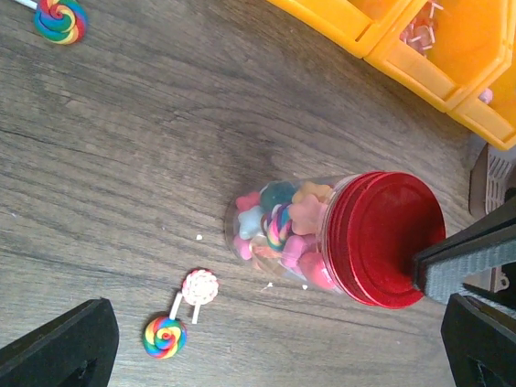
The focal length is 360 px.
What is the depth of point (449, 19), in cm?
37.6
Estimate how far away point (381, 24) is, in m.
0.276
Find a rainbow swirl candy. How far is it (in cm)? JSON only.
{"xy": [59, 17], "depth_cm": 19.7}
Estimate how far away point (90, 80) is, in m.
0.211
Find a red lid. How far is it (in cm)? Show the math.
Pixel: (385, 217)
Edges: (383, 305), (387, 173)
Size in pixels = sqrt((387 - 383)^2 + (305 - 173)^2) = 132 px
Physical size ≈ 6.0 cm
Distance = focal length * physical size / size in pixels = 360 * 6.0 / 132 = 16.4 cm
